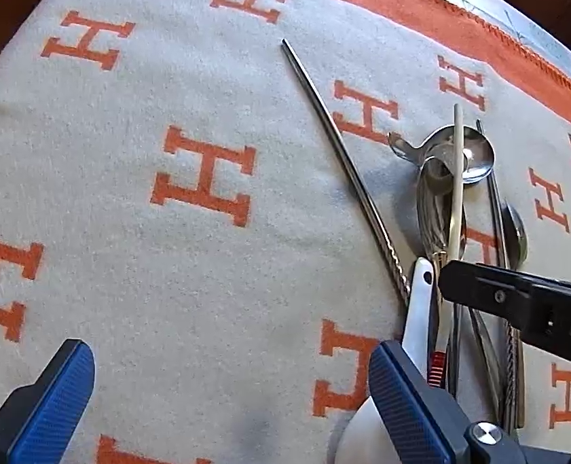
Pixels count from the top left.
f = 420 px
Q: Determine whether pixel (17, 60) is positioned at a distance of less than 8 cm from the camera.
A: nope
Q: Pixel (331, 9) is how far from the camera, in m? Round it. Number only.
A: 0.28
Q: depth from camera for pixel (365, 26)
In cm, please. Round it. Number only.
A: 29
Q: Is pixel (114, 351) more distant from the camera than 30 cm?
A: nope
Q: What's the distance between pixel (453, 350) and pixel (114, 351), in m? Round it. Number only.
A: 0.17
